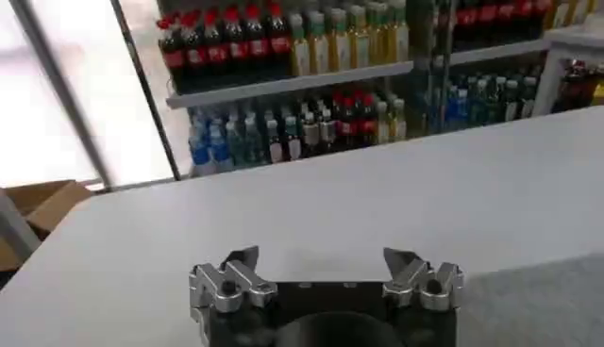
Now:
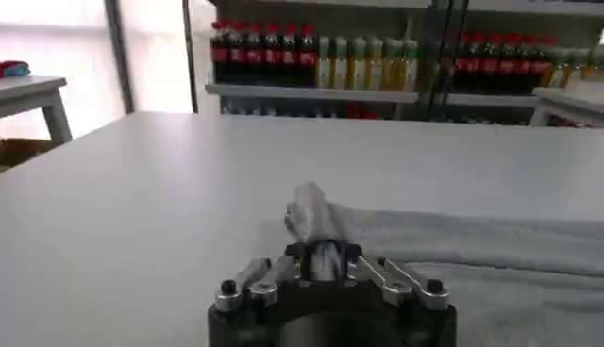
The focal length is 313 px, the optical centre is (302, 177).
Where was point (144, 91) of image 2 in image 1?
[96, 110]
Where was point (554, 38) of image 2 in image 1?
out of view
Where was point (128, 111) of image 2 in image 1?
[83, 136]
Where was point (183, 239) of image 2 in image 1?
out of view
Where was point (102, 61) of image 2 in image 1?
[34, 84]
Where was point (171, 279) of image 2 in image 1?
out of view
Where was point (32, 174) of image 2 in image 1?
out of view
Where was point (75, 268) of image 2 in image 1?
out of view
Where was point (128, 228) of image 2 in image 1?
out of view
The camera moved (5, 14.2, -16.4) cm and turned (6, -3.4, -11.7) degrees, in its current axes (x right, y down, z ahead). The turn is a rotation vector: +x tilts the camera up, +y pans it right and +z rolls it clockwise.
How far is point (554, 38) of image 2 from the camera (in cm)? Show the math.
In image 1: out of view, so can't triangulate
Depth by eye ~ 126.8 cm
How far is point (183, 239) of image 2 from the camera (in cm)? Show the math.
In image 1: out of view, so can't triangulate
Depth by eye ~ 21.7 cm
